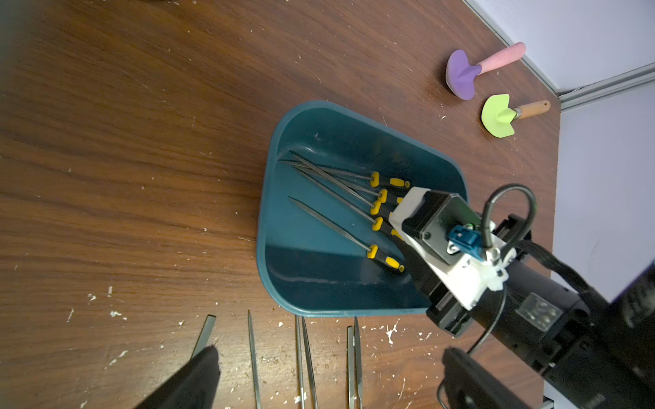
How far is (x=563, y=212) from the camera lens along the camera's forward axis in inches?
22.76

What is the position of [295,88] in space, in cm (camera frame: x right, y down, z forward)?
(-3.5, -13.6, 25.3)

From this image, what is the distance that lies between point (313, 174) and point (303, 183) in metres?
0.016

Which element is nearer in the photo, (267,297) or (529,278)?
(529,278)

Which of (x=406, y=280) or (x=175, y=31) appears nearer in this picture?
(x=175, y=31)

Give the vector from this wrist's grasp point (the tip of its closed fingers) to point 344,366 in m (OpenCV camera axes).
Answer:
(0.020, 0.114, 0.183)

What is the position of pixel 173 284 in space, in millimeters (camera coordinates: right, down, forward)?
(-132, 51, 197)

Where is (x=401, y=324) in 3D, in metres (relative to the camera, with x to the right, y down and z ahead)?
(0.104, 0.137, 0.324)

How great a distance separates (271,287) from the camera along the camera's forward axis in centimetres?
17.0

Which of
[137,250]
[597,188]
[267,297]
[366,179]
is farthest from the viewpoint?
[597,188]

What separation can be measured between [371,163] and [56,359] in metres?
0.317

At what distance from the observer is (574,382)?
13.4 cm

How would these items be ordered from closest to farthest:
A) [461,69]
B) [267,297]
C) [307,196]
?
[267,297], [307,196], [461,69]

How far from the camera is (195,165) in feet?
0.674

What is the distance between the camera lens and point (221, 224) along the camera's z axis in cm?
21.5

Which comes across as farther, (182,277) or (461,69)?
(461,69)

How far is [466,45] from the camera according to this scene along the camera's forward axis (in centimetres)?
40.9

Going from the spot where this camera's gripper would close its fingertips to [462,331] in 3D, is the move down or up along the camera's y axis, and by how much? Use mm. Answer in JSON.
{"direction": "down", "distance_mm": 38}

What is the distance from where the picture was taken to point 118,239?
18.0 cm

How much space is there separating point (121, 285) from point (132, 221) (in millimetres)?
48

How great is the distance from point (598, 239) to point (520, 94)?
0.361 m

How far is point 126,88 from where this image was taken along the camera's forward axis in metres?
0.183

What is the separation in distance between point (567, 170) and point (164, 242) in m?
0.853

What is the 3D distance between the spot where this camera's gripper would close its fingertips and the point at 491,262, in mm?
115

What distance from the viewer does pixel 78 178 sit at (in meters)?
0.170

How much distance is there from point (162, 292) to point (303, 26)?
0.292 meters

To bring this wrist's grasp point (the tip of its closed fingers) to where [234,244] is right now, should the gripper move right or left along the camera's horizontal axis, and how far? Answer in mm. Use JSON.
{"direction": "left", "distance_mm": 90}
